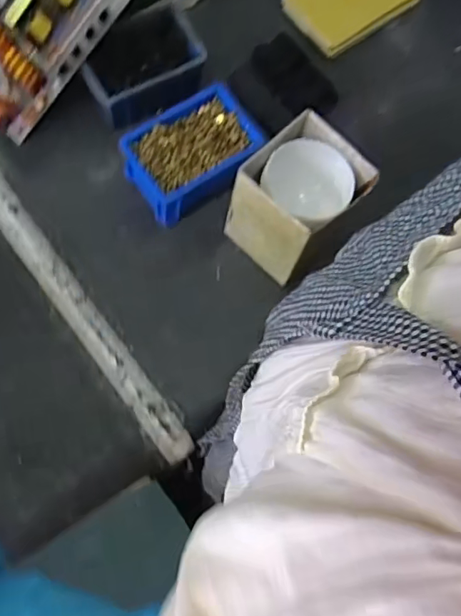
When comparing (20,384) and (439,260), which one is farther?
(20,384)

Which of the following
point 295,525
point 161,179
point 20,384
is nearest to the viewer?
point 295,525

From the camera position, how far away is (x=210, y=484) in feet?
1.665

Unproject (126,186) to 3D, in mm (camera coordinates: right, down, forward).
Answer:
(-134, -140, 654)

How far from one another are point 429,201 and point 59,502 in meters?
0.430

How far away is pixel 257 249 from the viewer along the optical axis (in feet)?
2.026

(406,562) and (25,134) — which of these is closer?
(406,562)

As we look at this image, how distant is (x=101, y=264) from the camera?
608mm

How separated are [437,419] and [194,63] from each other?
1.973 ft

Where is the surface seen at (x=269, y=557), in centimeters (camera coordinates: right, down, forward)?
(1.5, 9.3, 17.1)

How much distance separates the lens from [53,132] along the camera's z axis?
662 mm

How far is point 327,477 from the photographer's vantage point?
0.178 meters

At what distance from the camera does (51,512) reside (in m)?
0.482

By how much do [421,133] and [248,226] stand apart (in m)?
0.289

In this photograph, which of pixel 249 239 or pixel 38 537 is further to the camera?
pixel 249 239

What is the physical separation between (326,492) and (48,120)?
2.055 feet

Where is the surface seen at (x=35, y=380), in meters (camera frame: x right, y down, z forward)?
(-0.226, 0.084, 0.544)

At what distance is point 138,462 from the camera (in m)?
0.523

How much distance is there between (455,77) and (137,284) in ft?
1.746

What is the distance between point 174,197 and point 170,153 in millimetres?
62

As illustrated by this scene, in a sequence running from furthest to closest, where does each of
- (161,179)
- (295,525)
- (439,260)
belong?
(161,179) > (439,260) > (295,525)

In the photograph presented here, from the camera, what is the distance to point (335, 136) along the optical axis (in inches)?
23.33

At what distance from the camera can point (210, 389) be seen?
0.576 meters
